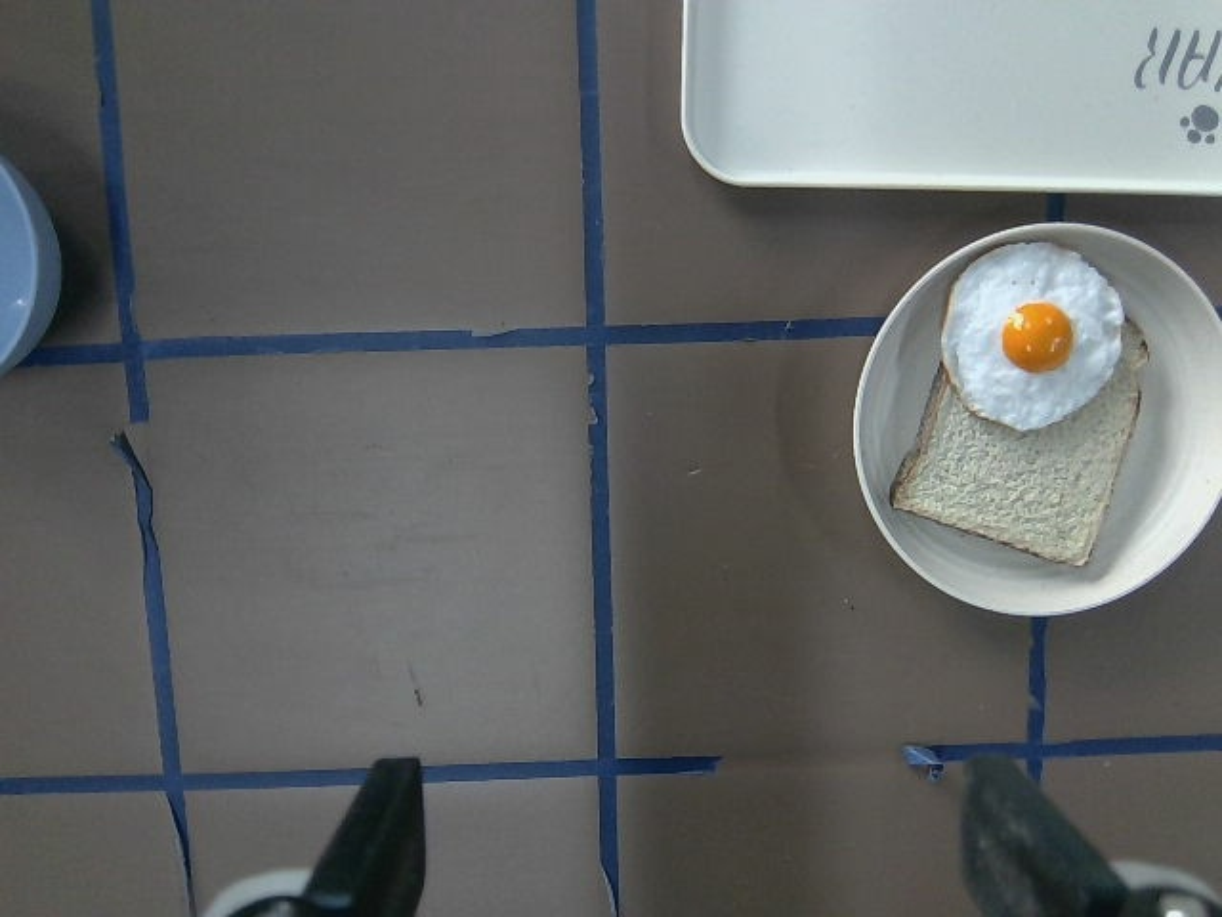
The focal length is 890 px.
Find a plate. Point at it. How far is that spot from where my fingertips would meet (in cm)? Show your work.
Where the fingertips would meet: pixel (684, 779), depth ~ 16.0 cm
Plate: pixel (1169, 482), depth ~ 46.9 cm
Forward = object depth - fingertip depth = 46.9 - 16.0 = 30.9 cm
Right of the fingertips ~ 28.1 cm
Down from the fingertips ~ -4.7 cm
Straight-line distance = sqrt(forward**2 + right**2 + down**2) = sqrt(30.9**2 + 28.1**2 + (-4.7)**2) = 42.0 cm
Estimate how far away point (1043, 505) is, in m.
0.460
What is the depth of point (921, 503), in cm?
45.7
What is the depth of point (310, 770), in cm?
49.3
